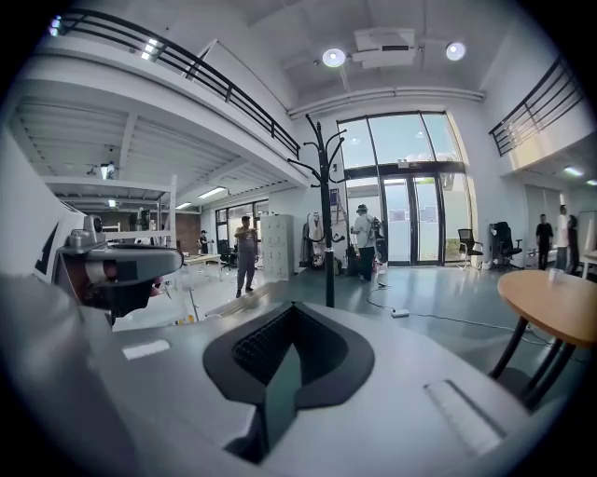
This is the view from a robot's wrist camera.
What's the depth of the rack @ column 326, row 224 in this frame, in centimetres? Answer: 73.5 centimetres.
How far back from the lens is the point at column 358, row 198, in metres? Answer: 3.465 metres.
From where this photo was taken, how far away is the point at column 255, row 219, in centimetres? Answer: 475.2 centimetres.
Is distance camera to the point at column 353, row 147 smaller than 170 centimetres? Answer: No.
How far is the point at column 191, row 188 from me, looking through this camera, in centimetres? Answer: 325.3 centimetres.
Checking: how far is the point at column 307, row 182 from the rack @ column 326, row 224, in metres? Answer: 3.375 metres.
